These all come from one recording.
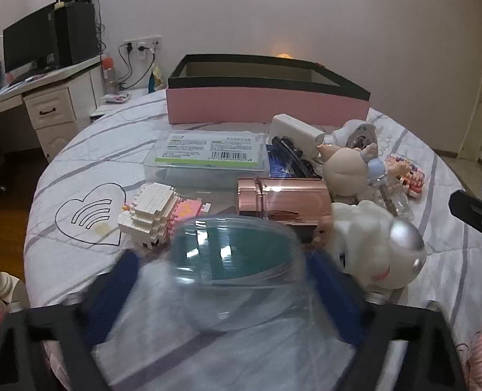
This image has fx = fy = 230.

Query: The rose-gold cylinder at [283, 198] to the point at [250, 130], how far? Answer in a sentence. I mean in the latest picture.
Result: A straight line from the rose-gold cylinder at [283, 198] to the point at [250, 130] would be 0.169 meters long.
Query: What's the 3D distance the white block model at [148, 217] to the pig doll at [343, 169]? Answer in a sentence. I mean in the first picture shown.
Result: The distance of the white block model at [148, 217] from the pig doll at [343, 169] is about 0.138 meters.
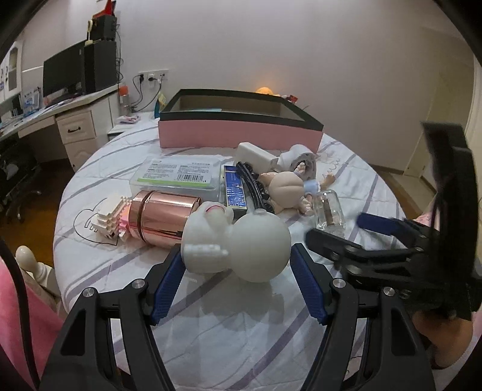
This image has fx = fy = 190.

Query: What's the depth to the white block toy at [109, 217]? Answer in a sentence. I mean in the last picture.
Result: The range from the camera to the white block toy at [109, 217] is 0.125 meters.
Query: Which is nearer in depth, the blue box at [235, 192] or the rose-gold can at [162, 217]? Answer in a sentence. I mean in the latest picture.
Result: For the blue box at [235, 192] versus the rose-gold can at [162, 217], closer to the camera is the rose-gold can.
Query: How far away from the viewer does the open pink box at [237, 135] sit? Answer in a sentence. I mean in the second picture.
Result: From the lens, the open pink box at [237, 135] is about 0.276 meters away.
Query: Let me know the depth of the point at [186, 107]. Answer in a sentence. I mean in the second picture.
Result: The depth of the point at [186, 107] is 0.422 meters.
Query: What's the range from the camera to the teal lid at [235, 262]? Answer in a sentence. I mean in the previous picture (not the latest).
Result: The teal lid at [235, 262] sits 0.089 meters from the camera.
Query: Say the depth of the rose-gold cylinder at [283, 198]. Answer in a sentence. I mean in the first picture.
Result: The rose-gold cylinder at [283, 198] lies at roughly 0.104 meters from the camera.
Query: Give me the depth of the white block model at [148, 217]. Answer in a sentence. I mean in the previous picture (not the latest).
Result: The camera is separated from the white block model at [148, 217] by 0.118 meters.
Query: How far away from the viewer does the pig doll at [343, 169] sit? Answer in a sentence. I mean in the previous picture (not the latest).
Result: From where the picture was taken, the pig doll at [343, 169] is about 0.161 meters away.
